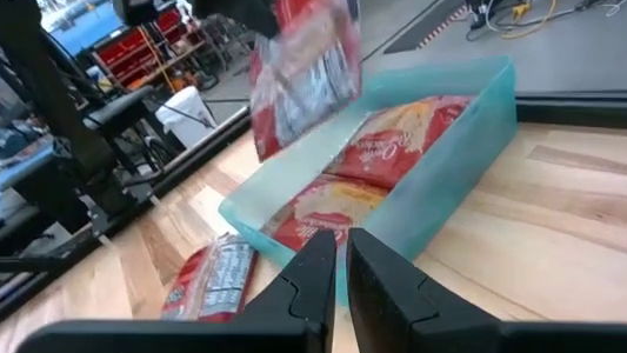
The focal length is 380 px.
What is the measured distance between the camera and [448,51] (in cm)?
309.9

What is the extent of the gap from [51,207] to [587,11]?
316.5 centimetres

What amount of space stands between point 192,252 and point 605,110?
46.0 cm

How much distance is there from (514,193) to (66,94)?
24.53 inches

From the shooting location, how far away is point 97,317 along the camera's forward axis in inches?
19.01

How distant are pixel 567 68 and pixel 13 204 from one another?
2.624 meters

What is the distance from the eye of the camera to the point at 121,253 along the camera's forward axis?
1.975 ft

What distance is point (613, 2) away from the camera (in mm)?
2443

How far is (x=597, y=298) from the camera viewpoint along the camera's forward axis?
0.218 meters

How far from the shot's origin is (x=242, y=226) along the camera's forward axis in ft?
1.143

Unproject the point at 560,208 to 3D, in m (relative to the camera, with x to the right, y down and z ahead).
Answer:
(0.178, 0.023, 0.275)

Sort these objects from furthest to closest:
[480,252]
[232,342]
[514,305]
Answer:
[480,252] → [514,305] → [232,342]

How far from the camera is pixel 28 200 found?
1015mm

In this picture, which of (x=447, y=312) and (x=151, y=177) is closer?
(x=447, y=312)

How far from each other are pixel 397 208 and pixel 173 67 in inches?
197.93

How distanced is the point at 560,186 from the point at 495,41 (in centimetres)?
298.6

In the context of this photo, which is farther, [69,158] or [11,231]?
[11,231]

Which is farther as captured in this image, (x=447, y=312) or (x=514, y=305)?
(x=514, y=305)

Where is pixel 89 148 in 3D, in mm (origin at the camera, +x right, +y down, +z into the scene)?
(-375, -46, 629)

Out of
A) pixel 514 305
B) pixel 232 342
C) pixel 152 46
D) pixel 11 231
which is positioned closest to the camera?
pixel 232 342

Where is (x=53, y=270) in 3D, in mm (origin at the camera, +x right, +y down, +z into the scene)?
(-468, 168, 669)

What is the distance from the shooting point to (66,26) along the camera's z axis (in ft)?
13.776

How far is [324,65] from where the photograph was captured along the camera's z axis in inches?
10.22
